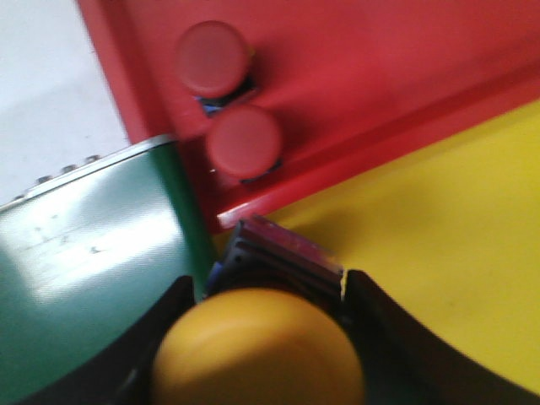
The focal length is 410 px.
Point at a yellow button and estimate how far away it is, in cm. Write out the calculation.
Location: (259, 346)
Edges: (161, 346), (352, 346)
Apparent size = 352 − 161 = 191 px
Physical size ≈ 3.5 cm
Depth = focal length × physical size ÷ apparent size = 410 × 3.5 ÷ 191 = 7.5 cm
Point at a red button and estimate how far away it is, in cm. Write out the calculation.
Location: (213, 56)
Edges: (213, 21), (213, 97)
Apparent size = 97 − 21 = 76 px
Physical size ≈ 3.8 cm
Depth = focal length × physical size ÷ apparent size = 410 × 3.8 ÷ 76 = 20.5 cm
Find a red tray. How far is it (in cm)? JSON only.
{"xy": [366, 82], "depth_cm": 28.4}
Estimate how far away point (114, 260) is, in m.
0.219
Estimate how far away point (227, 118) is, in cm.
21.0
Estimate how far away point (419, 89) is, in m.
0.284
